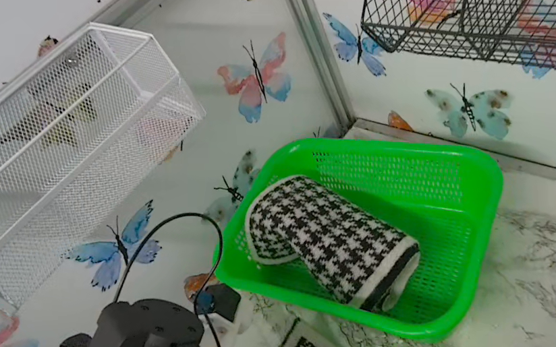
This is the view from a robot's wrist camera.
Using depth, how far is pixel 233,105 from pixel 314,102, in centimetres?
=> Roughly 17.9 cm in a straight line.
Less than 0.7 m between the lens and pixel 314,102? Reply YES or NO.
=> NO
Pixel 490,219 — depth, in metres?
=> It's roughly 0.509 m from the lens.
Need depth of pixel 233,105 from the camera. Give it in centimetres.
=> It's 77.4 cm away.
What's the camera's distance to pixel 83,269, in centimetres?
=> 67.0 cm.
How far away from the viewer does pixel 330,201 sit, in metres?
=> 0.640 m from the camera.
